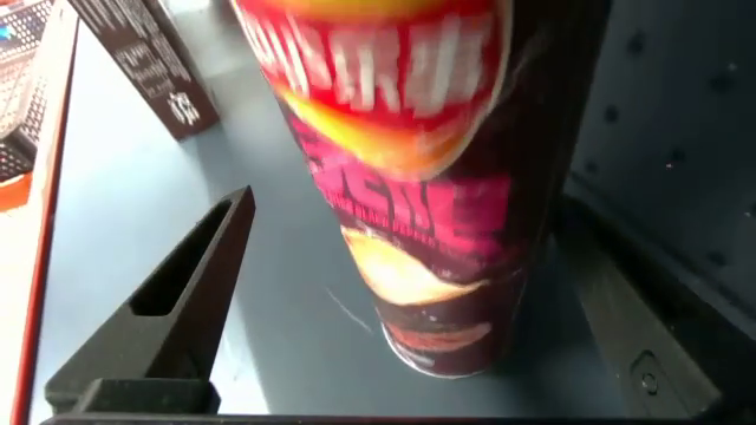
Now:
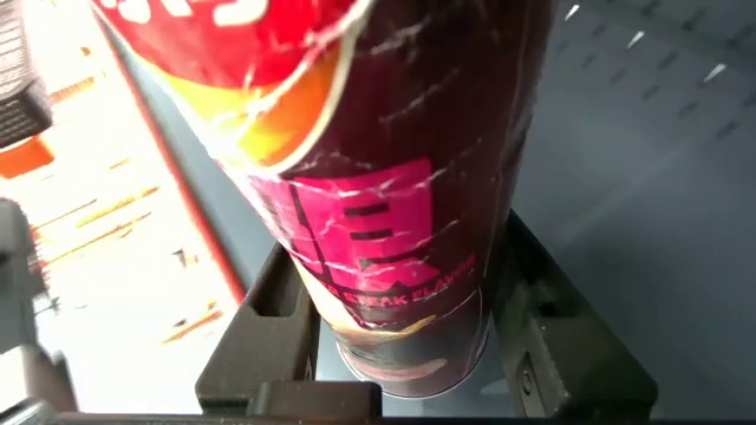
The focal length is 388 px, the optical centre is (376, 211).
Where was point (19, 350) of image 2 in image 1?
out of view
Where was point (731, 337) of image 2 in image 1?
out of view
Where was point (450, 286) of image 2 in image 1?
on the gripper
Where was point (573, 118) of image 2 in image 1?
hidden
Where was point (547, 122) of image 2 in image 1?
hidden
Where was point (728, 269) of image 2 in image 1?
out of view
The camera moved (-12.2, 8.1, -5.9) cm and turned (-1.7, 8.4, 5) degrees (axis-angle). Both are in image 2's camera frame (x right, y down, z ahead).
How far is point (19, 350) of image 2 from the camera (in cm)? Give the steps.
In image 1: out of view, so can't triangulate
Depth ≈ 30.7 cm
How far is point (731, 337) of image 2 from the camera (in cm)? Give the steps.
In image 1: out of view, so can't triangulate
Depth ≈ 20.3 cm
